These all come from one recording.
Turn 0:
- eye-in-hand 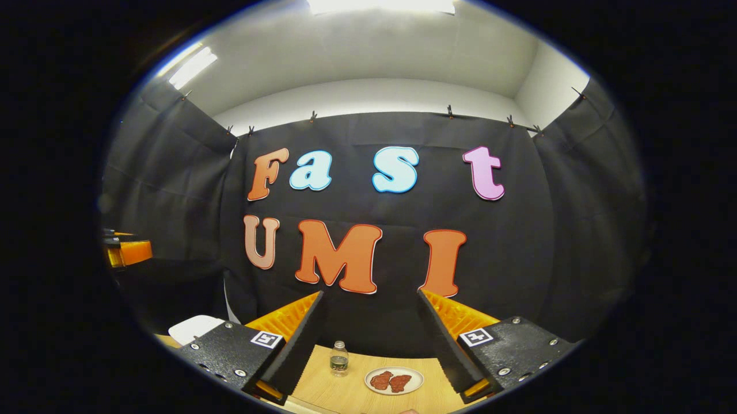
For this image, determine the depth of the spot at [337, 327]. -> 25.2 inches
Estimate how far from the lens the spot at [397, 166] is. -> 29.4 inches
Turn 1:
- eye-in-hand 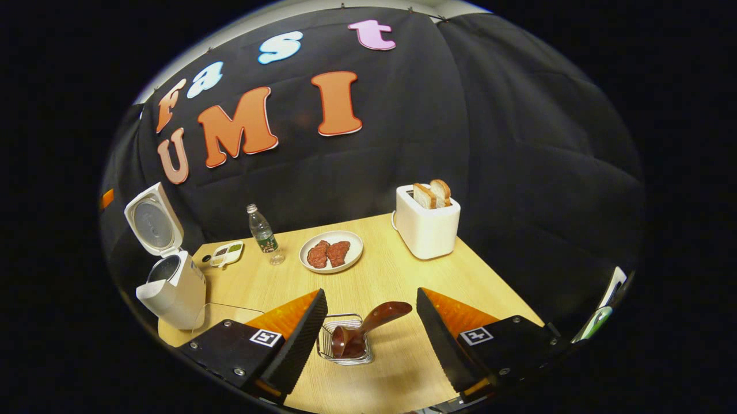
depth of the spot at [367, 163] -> 27.1 inches
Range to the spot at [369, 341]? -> 10.4 inches
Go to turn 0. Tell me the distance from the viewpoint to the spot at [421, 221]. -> 26.7 inches
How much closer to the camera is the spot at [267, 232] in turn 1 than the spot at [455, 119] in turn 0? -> 11.3 inches
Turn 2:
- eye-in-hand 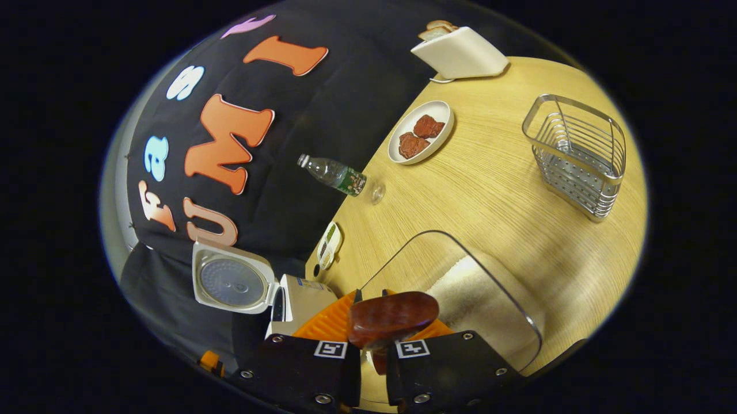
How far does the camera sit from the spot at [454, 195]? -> 11.0 inches
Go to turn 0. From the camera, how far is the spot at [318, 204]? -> 30.6 inches
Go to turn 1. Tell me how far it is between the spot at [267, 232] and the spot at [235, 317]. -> 12.2 inches
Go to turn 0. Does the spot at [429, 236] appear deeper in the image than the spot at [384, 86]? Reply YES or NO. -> NO
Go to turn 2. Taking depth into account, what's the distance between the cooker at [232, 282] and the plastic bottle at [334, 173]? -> 16.4 inches
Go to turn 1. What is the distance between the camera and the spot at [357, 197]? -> 29.4 inches
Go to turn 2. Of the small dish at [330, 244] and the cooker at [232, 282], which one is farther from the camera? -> The small dish
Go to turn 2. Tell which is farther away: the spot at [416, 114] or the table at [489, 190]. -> The spot at [416, 114]
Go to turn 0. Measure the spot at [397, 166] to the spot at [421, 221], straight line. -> 10.9 inches
